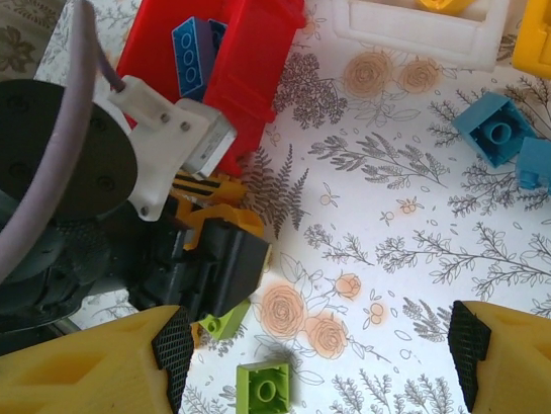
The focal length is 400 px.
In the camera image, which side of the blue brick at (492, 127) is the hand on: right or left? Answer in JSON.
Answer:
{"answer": "left"}
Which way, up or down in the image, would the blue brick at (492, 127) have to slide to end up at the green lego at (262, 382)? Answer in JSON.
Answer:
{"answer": "down"}
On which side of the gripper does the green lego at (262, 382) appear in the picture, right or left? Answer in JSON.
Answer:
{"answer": "left"}
